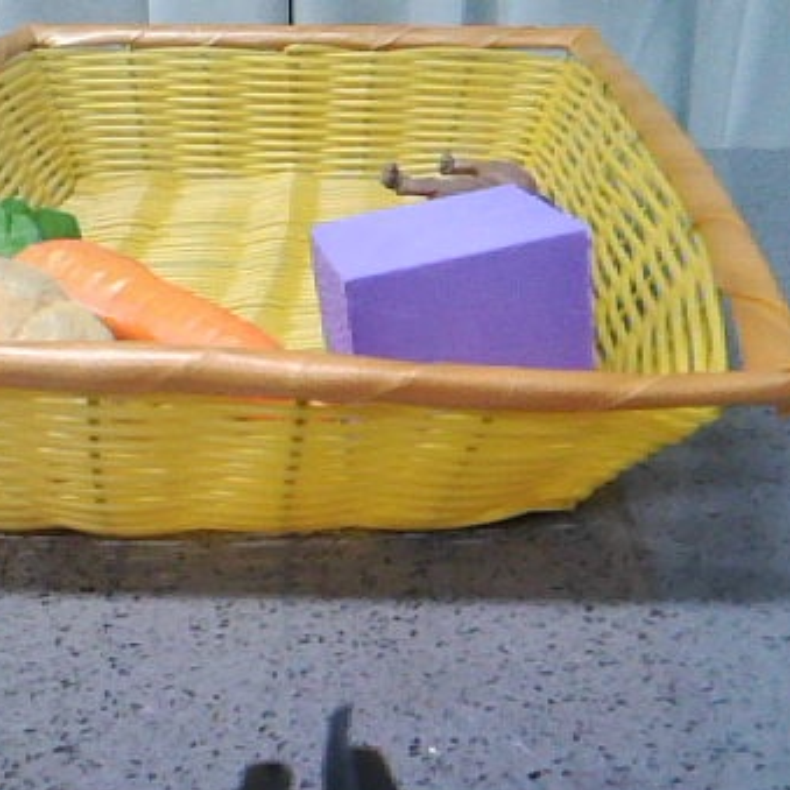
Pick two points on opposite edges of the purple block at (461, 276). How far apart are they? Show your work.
Physical size ≈ 7.0 cm
Edges: (315, 276), (590, 276)
Apparent size = 590 - 315 = 275 px
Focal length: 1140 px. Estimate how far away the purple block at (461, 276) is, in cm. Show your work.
Depth = focal length * physical size / apparent size = 1140 * 7.0 / 275 = 29.0 cm
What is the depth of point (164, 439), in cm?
26.2
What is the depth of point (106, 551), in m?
0.300
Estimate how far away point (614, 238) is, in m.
0.390
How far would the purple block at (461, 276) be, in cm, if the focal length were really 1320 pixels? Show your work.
Depth = focal length * physical size / apparent size = 1320 * 7.0 / 275 = 33.6 cm
